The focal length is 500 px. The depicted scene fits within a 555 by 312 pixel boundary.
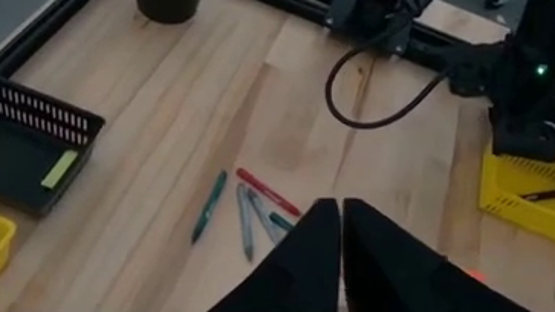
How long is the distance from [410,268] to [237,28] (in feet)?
2.157

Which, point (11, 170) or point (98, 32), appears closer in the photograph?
point (11, 170)

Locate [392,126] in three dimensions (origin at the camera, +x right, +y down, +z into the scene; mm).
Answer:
(153, -40, 650)

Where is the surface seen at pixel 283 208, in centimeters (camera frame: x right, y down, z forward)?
(0.7, 5.7, 54.4)

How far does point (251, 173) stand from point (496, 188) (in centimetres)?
28.2

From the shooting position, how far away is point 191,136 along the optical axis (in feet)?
1.882

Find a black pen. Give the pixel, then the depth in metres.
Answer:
[546, 193], 0.630 metres

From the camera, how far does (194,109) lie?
597mm

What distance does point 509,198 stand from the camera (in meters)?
0.559

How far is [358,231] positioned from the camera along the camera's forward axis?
89 mm

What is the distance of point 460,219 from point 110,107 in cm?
43.0

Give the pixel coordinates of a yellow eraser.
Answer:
(60, 169)

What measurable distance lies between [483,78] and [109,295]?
1.372 feet

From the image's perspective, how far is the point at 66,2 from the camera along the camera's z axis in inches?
25.08

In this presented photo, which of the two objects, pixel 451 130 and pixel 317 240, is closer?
pixel 317 240

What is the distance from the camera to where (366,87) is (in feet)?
2.232

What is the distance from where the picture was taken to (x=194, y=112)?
594 millimetres

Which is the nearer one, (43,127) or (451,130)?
(43,127)

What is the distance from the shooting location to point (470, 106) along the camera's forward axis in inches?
27.77
